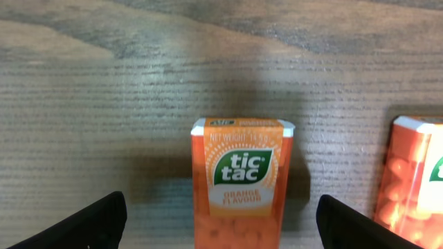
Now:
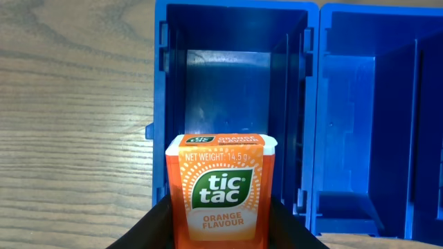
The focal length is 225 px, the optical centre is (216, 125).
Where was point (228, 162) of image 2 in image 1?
moved
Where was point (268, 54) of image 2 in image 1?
out of view
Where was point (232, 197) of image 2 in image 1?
moved
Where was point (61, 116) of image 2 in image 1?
out of view
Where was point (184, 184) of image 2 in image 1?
moved
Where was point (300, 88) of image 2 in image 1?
out of view
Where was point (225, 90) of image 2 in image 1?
out of view
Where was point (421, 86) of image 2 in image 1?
out of view
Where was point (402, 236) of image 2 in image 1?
out of view
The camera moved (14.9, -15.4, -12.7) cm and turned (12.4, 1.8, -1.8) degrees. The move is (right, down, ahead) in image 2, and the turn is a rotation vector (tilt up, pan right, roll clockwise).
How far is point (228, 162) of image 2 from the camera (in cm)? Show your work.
Same point in image 1: it moved, so can't triangulate
Depth ≈ 7.6 cm
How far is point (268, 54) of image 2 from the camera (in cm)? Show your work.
Same point in image 1: out of view, so can't triangulate
Depth ≈ 21.3 cm
